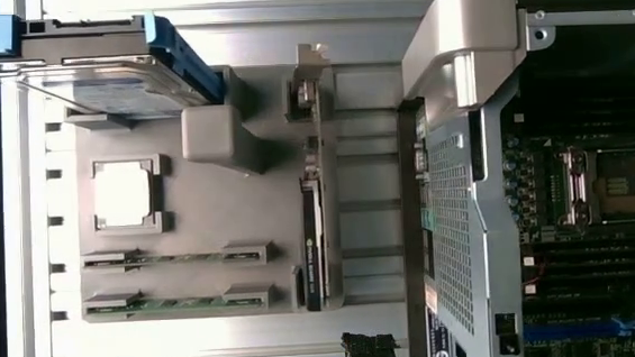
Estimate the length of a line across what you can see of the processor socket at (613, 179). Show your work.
Real size ≈ 6.1 cm
Endpoints: (612, 149), (615, 223)
Apparent size = √((615 - 612)² + (223 - 149)²) = 74 px
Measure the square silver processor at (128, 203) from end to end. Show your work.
Real size ≈ 5.9 cm
Endpoints: (127, 160), (130, 232)
Apparent size = √((130 - 127)² + (232 - 160)²) = 72 px
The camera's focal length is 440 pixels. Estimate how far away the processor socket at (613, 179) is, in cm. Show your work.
Distance from the camera = focal length · real size / apparent size = 440 · 6.1 / 74 = 36.3 cm
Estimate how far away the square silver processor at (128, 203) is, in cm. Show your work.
Distance from the camera = focal length · real size / apparent size = 440 · 5.9 / 72 = 36.1 cm
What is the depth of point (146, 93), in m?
0.288
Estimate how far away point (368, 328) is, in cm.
36.7
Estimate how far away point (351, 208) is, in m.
0.374
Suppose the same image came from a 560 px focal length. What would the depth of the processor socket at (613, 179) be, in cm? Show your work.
Distance from the camera = focal length · real size / apparent size = 560 · 6.1 / 74 = 46.2 cm
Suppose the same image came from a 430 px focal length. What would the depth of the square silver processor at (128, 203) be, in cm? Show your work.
Distance from the camera = focal length · real size / apparent size = 430 · 5.9 / 72 = 35.2 cm
